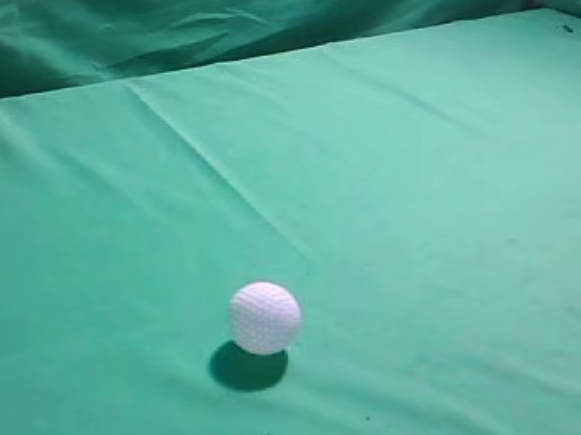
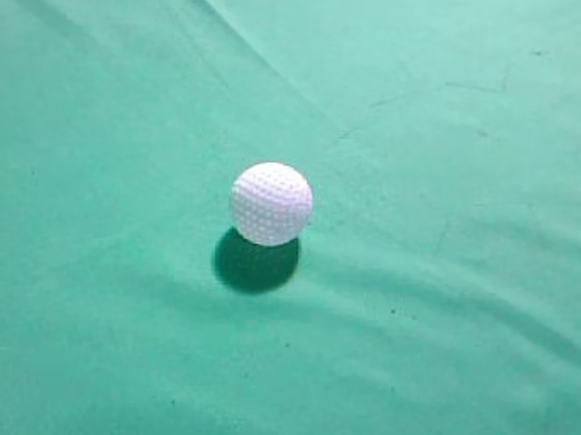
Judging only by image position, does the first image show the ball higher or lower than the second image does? Lower
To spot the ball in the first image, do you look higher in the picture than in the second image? No
